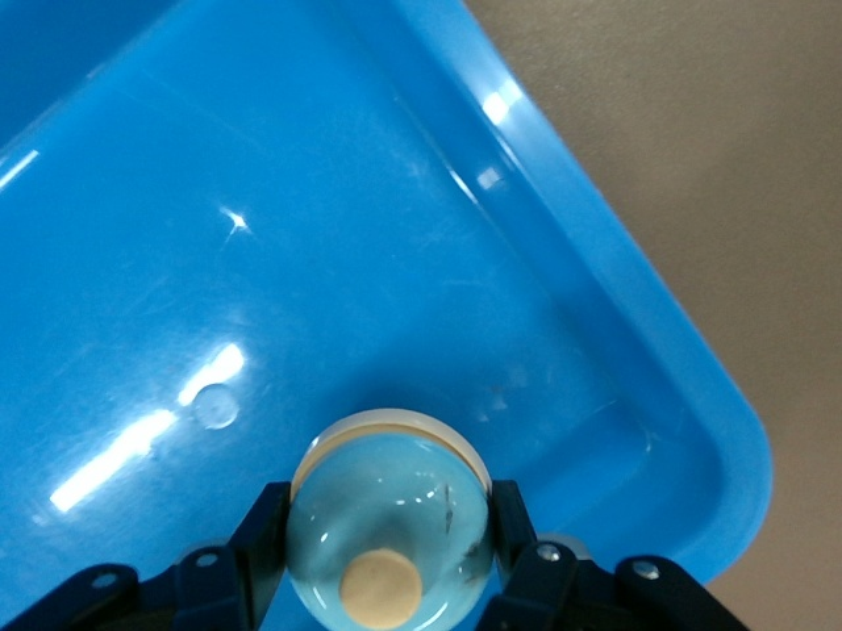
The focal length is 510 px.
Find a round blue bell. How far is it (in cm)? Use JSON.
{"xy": [391, 529], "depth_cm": 12.8}
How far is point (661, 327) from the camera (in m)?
0.145
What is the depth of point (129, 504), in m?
0.182
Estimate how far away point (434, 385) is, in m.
0.178
